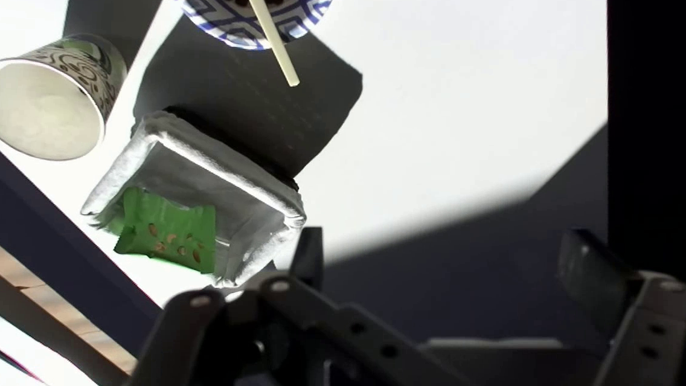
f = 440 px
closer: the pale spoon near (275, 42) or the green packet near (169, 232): The pale spoon.
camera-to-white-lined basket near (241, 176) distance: 434mm.
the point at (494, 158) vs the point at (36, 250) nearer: The point at (494, 158).
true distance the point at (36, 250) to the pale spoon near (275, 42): 945mm.
